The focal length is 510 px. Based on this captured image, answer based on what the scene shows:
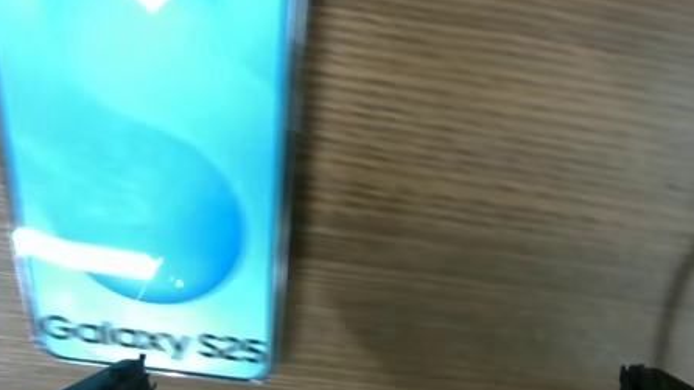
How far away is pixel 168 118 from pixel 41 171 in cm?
3.6

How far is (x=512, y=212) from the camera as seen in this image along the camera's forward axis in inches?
5.36

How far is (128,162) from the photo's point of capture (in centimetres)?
12.8

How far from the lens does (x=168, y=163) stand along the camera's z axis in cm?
12.8

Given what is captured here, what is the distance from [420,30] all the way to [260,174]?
52 millimetres

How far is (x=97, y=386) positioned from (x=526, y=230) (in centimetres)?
10.8

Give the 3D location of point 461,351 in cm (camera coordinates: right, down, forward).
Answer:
(3.6, 5.0, 15.6)

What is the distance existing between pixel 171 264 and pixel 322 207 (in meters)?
0.043

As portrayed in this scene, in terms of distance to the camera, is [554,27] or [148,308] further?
[148,308]

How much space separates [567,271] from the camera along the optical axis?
143 mm

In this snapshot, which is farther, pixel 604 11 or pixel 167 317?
pixel 167 317

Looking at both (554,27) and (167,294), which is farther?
(167,294)

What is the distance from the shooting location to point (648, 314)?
14.7 cm

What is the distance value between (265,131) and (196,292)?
0.051 metres

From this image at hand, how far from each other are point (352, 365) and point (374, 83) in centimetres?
8.9

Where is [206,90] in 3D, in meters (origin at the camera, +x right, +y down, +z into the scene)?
(-0.032, -0.024, 0.121)

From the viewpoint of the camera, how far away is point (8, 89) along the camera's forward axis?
0.124 metres

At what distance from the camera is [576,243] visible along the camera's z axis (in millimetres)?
139

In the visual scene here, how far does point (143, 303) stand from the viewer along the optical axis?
5.70 inches

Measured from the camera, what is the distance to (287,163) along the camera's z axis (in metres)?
0.130

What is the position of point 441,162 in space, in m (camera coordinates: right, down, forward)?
(0.025, -0.009, 0.132)
